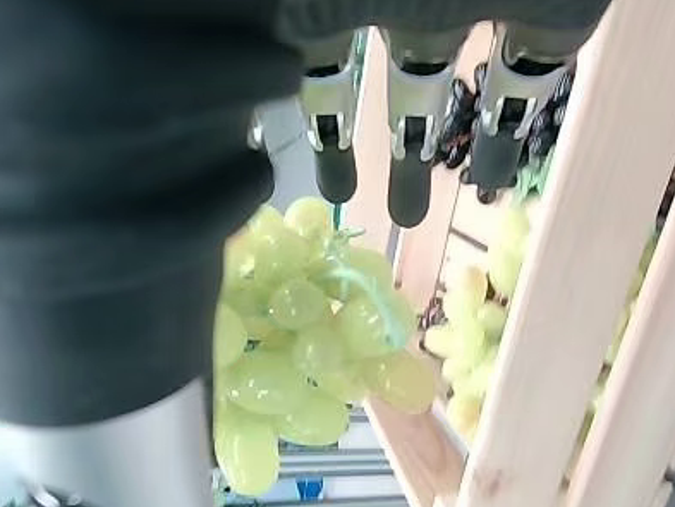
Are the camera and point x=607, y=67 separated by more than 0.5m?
no
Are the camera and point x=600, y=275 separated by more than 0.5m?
no
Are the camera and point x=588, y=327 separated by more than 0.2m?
yes
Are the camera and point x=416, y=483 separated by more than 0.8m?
no
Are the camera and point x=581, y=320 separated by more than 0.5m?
no
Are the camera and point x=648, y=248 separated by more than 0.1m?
yes
